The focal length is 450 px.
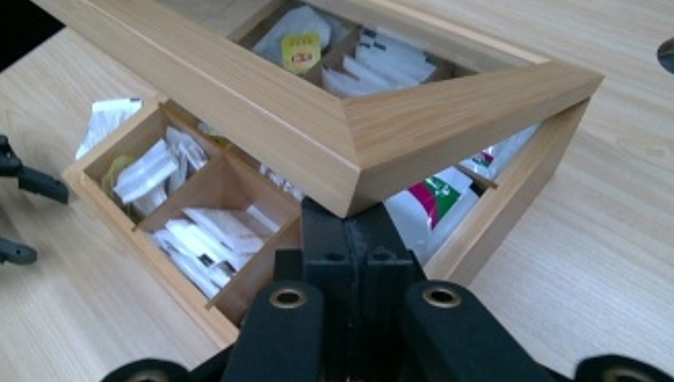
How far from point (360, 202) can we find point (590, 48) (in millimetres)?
361

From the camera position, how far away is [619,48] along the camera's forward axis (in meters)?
0.368

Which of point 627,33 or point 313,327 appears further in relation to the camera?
point 627,33

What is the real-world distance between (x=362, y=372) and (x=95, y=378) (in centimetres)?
27.1

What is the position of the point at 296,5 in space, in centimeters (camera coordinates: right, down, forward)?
(-3.0, -13.7, 32.7)

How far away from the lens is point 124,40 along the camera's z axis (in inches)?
5.48

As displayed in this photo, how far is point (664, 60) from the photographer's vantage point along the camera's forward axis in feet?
1.213

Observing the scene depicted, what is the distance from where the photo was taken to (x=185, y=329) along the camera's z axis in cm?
28.7

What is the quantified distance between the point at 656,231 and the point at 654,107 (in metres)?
0.101

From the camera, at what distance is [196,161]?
286 mm

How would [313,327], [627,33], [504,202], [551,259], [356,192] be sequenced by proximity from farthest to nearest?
1. [627,33]
2. [551,259]
3. [504,202]
4. [356,192]
5. [313,327]

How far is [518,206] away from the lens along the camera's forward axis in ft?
0.878

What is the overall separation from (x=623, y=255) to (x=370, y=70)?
0.191 metres

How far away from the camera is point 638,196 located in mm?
300

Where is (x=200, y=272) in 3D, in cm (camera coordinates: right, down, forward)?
(-7.3, 4.4, 23.4)

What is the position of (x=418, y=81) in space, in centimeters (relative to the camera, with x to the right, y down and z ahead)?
(5.0, -6.9, 28.4)

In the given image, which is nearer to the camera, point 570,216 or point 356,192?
point 356,192

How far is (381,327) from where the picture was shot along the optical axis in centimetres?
7.8

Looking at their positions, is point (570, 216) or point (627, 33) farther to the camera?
point (627, 33)

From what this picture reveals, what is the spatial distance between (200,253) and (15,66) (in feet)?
1.337

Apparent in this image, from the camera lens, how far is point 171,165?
0.266m

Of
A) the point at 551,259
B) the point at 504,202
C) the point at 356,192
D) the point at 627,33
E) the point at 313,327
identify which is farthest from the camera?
the point at 627,33

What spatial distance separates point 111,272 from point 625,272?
338mm
